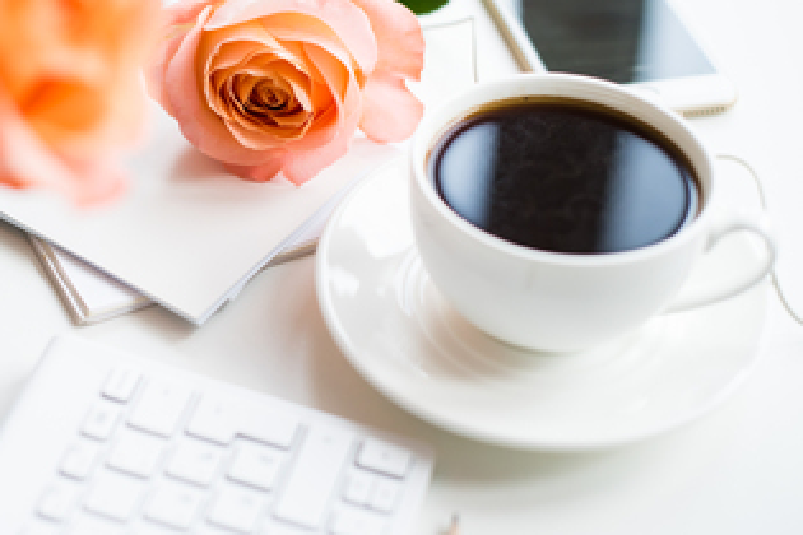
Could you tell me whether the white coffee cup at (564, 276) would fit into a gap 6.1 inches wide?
Yes
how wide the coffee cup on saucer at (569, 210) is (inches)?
3.5 inches
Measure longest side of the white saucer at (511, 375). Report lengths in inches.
5.4 inches
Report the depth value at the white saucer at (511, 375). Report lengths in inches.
20.2 inches
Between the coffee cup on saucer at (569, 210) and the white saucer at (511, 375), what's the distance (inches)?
2.2 inches
